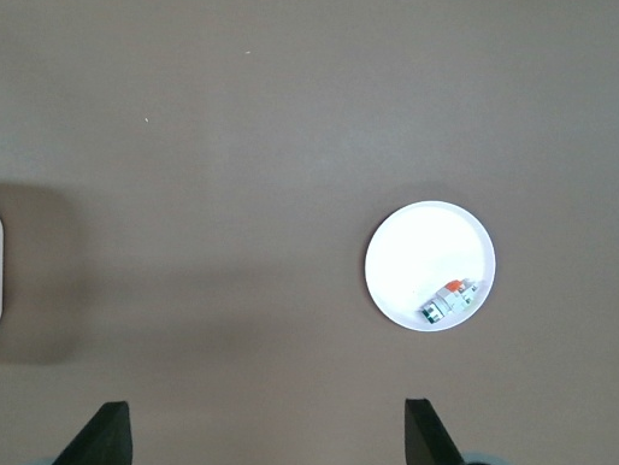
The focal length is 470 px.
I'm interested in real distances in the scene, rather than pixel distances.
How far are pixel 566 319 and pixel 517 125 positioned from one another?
0.958ft

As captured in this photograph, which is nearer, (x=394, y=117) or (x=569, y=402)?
(x=394, y=117)

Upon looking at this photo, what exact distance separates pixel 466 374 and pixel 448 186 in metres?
0.277

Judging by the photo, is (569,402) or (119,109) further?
(569,402)

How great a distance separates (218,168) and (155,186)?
0.298 feet

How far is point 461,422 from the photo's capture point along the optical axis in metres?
0.690

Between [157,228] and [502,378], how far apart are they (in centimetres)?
54.8

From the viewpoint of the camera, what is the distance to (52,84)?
628 mm

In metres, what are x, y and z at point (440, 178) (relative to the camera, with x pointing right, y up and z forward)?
(0.184, 0.075, 0.662)

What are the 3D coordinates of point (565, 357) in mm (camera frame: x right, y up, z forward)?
(378, -185, 690)

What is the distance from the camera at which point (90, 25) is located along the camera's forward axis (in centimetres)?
62.5

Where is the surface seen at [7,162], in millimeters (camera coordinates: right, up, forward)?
(-418, 98, 632)

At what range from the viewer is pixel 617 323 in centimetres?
69.0

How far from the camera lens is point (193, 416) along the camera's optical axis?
67.1cm

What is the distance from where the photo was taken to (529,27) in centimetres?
65.3

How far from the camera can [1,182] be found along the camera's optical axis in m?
0.634

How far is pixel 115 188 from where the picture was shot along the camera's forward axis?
64.2 cm

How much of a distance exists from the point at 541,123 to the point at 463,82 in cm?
12.6

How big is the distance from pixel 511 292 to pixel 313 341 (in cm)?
29.5

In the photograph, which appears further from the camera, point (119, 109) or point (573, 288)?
point (573, 288)

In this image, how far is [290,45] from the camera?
0.640 m
